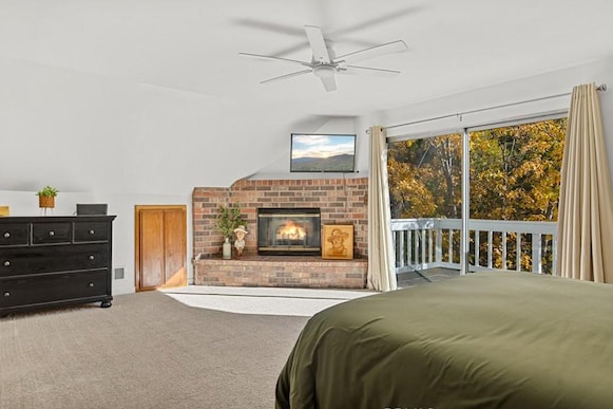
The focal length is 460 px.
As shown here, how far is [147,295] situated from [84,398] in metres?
2.95

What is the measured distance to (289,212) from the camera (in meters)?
6.38

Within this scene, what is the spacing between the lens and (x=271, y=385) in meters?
2.81

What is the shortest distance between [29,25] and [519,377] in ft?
11.3

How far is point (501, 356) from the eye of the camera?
4.43ft

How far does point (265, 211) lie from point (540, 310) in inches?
191

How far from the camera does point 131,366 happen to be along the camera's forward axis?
10.2 feet

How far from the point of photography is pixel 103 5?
8.93 feet

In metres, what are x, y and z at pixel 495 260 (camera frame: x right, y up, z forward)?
(2.14, -0.63, 5.20)

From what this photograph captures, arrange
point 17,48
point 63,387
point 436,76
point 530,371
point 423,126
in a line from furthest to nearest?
point 423,126, point 436,76, point 17,48, point 63,387, point 530,371

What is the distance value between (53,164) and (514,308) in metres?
4.79

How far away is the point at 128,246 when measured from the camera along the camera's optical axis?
5.61 metres

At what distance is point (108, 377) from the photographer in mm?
2916

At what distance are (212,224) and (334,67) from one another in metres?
3.54

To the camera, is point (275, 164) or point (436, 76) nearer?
point (436, 76)

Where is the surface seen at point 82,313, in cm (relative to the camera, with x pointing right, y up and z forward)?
(-225, -109, 462)

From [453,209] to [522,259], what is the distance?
91 cm

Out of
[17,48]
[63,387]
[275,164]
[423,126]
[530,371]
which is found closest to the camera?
[530,371]

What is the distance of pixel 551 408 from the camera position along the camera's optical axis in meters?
1.13

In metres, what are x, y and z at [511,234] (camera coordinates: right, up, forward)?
(2.25, -0.32, 5.04)

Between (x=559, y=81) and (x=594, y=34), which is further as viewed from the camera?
(x=559, y=81)

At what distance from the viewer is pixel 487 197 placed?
5006 mm

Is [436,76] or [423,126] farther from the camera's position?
[423,126]
